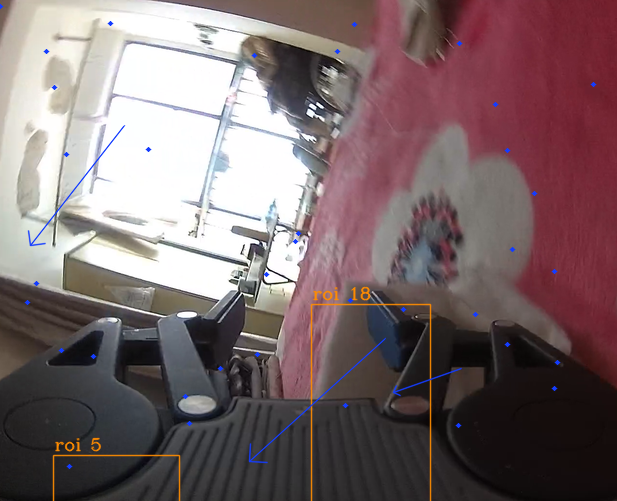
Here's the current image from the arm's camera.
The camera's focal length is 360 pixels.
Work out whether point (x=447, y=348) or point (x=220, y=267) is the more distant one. Point (x=220, y=267).
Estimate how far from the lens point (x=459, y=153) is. 25.5 centimeters.
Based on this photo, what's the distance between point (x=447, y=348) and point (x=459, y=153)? 21.6 centimeters.
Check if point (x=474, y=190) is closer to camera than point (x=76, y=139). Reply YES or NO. YES.
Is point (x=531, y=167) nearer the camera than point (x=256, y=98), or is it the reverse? Point (x=531, y=167).
